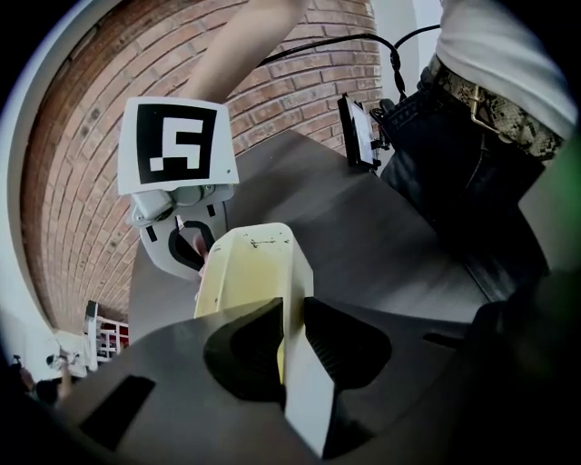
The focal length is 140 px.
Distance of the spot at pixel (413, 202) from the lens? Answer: 0.187 meters.
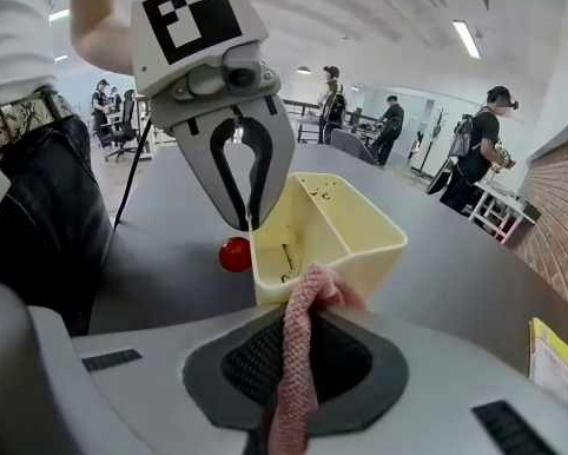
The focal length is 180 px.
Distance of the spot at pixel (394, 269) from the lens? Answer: 0.227 meters.
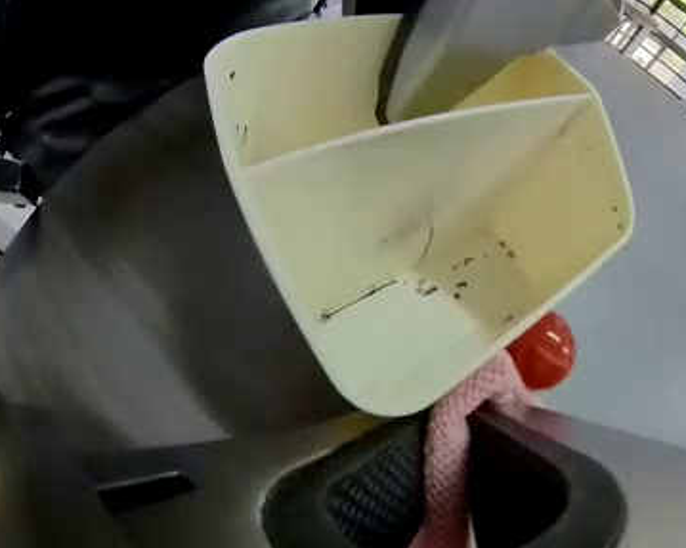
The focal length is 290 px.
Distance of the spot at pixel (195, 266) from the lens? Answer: 0.169 meters.
